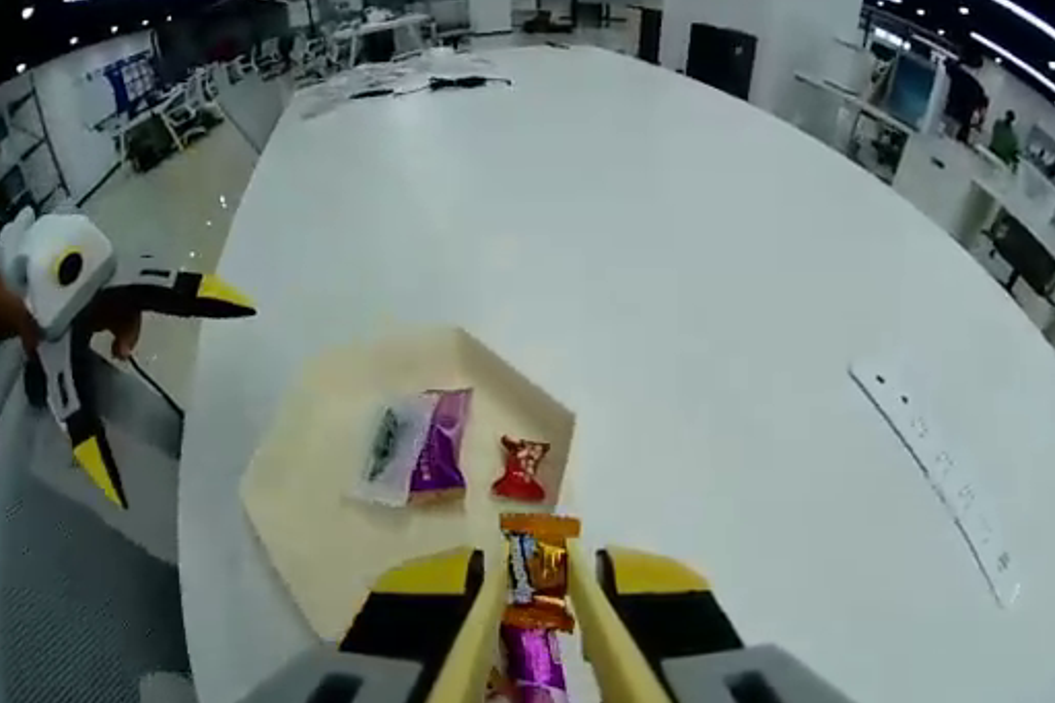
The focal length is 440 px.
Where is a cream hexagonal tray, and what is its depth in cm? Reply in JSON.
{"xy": [328, 541], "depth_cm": 23.2}
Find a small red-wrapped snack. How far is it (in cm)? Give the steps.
Location: (524, 454)
Edge pixels: (517, 500), (528, 439)
Size in the image = √((528 - 517)² + (500 - 439)²) = 62 px
Real size ≈ 3.8 cm
Distance = focal length · real size / size in the image = 440 · 3.8 / 62 = 27.0 cm
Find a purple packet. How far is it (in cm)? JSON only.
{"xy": [437, 479], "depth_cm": 24.7}
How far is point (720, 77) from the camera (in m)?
2.04
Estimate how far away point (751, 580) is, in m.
0.22
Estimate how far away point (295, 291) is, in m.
0.40
